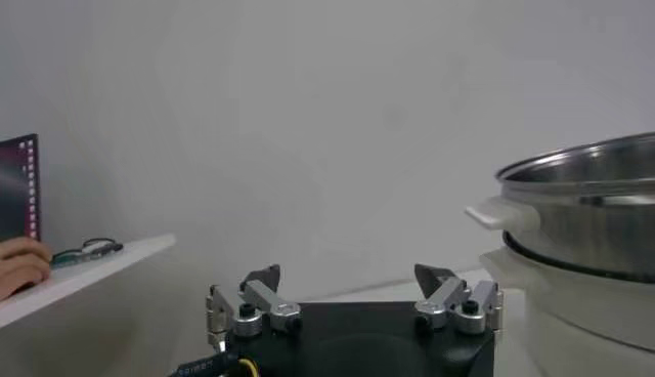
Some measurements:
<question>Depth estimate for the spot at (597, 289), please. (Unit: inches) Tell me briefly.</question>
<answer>The spot at (597, 289) appears at a camera distance of 10.2in.</answer>
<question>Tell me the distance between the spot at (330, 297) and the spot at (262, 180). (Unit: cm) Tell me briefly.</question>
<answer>The distance separating the spot at (330, 297) and the spot at (262, 180) is roughly 27.9cm.</answer>
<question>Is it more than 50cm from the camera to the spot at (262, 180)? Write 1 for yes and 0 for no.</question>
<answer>1</answer>
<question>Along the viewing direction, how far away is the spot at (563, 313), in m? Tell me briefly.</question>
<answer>The spot at (563, 313) lies at roughly 0.296m from the camera.</answer>
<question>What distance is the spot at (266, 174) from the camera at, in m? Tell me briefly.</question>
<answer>The distance between the lens and the spot at (266, 174) is 0.697m.</answer>
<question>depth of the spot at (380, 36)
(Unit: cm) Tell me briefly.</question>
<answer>From the viewpoint of this photo, the spot at (380, 36) is 63.9cm away.</answer>
